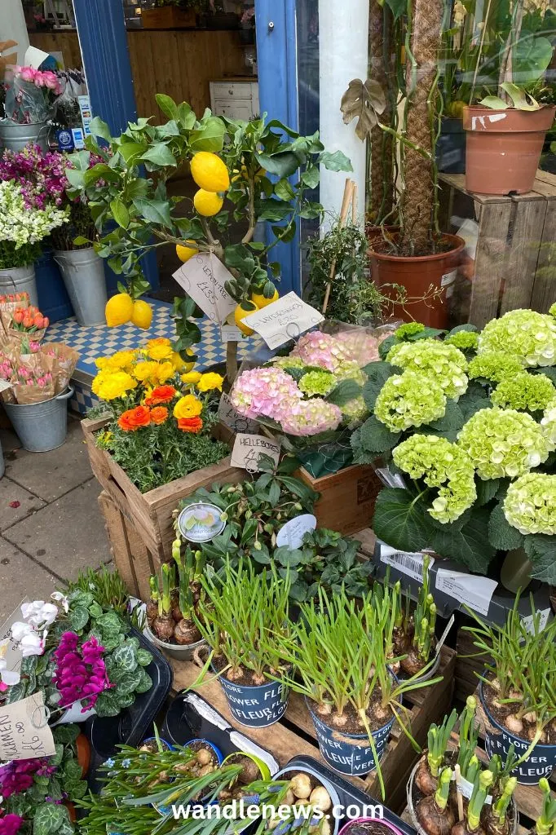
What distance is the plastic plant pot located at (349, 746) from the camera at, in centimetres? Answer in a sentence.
The estimated depth of the plastic plant pot located at (349, 746) from the camera is 158.3 centimetres.
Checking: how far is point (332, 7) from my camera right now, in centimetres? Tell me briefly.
The camera is separated from point (332, 7) by 229.8 centimetres.
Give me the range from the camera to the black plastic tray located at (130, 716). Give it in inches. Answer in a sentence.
In camera coordinates, the black plastic tray located at (130, 716) has a depth of 72.2 inches.
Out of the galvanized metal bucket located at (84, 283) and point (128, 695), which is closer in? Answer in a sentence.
Looking at the galvanized metal bucket located at (84, 283) and point (128, 695), the camera sits closer to point (128, 695).
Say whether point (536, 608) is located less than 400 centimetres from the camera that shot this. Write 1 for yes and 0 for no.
1
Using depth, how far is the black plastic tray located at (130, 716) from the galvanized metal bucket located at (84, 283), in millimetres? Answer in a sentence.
From the black plastic tray located at (130, 716) to the galvanized metal bucket located at (84, 283) it is 2145 millimetres.
